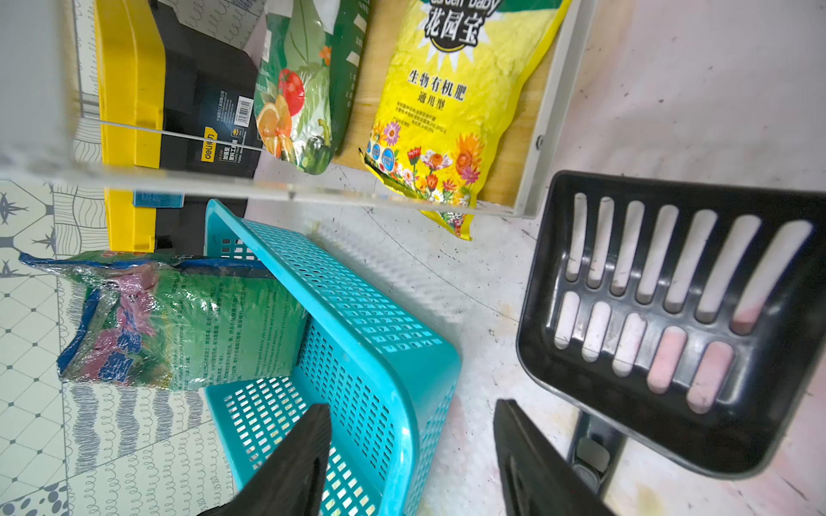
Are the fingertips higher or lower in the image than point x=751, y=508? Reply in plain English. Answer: The fingertips are higher in the image.
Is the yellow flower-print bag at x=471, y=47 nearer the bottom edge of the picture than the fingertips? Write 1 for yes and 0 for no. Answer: 0.
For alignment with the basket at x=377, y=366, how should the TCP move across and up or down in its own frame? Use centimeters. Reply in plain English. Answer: The sideways and vertical offset from the gripper's axis to the basket at x=377, y=366 is 1.7 cm to the left and 2.3 cm down.
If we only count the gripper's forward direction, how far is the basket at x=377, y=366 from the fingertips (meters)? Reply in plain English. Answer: For the fingertips to be even with the basket at x=377, y=366, the arm must advance 0.042 m.
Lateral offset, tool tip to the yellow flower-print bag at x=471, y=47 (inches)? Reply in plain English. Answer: The side offset from the fingertips to the yellow flower-print bag at x=471, y=47 works out to 1.2 in to the right.
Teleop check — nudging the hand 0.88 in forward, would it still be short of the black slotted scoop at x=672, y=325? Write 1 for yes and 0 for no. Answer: 1
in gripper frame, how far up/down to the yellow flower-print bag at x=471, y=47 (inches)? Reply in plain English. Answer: The up/down offset of the yellow flower-print bag at x=471, y=47 from the tool axis, in gripper coordinates, is 4.3 in up.
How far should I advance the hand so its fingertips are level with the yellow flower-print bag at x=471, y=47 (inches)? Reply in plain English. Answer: For the fingertips to be even with the yellow flower-print bag at x=471, y=47, the arm must advance 4.7 in.
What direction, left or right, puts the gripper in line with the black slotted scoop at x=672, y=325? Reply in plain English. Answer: The black slotted scoop at x=672, y=325 is positioned to the gripper's right.
